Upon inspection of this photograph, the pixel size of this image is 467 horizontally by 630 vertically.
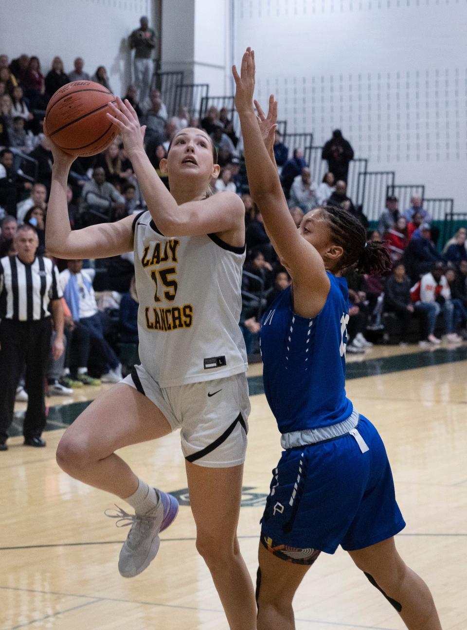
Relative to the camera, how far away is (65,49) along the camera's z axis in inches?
659

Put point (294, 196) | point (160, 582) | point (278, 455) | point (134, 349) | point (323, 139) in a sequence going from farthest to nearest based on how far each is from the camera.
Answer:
1. point (323, 139)
2. point (294, 196)
3. point (134, 349)
4. point (278, 455)
5. point (160, 582)

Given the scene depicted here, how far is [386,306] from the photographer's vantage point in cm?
1467

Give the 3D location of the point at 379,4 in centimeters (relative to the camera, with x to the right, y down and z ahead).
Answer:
(294, -626, 1911)

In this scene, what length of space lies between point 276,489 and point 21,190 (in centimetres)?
997

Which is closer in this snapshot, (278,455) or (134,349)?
(278,455)

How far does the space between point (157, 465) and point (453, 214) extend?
508 inches

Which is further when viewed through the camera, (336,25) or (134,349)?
(336,25)

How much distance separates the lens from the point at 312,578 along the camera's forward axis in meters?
4.28

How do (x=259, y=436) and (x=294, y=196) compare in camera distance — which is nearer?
(x=259, y=436)

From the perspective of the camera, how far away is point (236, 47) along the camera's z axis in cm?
1966

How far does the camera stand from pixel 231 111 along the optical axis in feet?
62.0

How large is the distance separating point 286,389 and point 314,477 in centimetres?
27

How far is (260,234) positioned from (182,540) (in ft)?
28.9

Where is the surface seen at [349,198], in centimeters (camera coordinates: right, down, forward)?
(203, -204, 1662)

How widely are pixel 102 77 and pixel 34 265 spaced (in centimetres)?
943

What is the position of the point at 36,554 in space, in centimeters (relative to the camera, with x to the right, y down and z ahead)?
(-96, 117, 463)

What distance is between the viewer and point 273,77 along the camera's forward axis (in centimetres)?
1978

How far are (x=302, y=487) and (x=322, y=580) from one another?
174cm

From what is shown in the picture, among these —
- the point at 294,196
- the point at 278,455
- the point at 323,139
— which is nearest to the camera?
the point at 278,455

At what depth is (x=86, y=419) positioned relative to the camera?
307 centimetres

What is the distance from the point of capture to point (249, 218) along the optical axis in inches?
530

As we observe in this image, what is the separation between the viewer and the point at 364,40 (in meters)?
19.3
